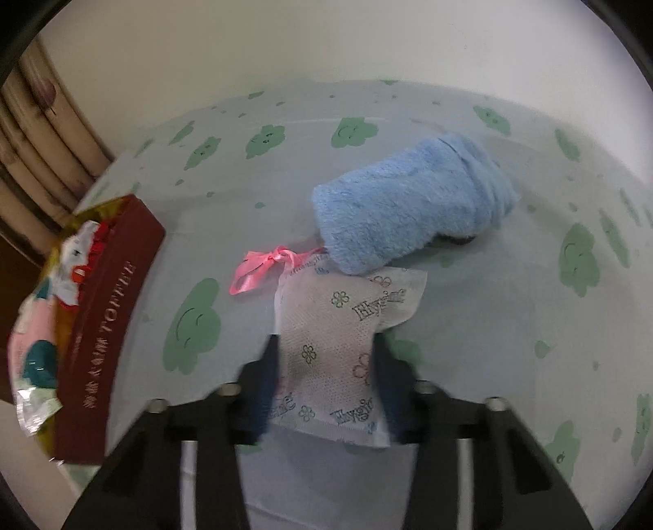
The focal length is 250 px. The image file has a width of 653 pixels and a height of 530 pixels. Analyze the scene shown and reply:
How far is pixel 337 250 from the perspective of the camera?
0.122 m

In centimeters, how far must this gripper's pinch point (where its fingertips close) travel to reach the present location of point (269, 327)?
3.4

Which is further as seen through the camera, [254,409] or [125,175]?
[125,175]

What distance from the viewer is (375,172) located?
12.6 cm

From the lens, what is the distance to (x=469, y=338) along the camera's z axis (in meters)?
0.115

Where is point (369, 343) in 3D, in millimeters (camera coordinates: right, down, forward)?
(21, 32, 117)

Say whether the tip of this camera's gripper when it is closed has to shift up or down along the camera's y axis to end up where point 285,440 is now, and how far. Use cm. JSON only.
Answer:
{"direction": "down", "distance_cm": 4.6}

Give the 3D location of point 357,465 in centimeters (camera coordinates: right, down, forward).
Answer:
(1.5, 9.0, 9.5)

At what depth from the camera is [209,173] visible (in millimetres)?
232

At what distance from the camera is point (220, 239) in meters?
0.179

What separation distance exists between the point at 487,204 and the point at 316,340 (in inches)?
4.41

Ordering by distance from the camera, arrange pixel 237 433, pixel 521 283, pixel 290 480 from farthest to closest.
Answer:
pixel 521 283, pixel 290 480, pixel 237 433

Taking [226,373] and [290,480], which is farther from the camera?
[226,373]

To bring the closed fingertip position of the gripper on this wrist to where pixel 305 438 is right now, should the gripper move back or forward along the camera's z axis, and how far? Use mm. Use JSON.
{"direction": "back", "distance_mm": 24}

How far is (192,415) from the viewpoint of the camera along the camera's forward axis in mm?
64

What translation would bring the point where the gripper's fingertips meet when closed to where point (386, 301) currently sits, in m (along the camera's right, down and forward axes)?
(0.031, -0.024, -0.001)

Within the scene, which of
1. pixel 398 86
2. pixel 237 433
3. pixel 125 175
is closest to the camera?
pixel 237 433

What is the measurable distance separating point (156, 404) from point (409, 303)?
0.125 meters

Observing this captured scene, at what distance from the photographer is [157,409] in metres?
0.062

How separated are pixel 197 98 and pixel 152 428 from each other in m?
0.533

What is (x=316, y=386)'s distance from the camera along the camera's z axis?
0.114 meters

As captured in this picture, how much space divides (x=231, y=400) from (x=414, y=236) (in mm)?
104

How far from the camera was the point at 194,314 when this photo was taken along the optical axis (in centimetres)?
15.1

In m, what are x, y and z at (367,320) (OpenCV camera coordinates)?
(0.021, 0.022, 0.122)

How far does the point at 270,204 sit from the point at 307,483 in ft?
0.614

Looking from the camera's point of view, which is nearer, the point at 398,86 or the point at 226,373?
the point at 226,373

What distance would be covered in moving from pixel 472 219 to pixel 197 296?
6.90 inches
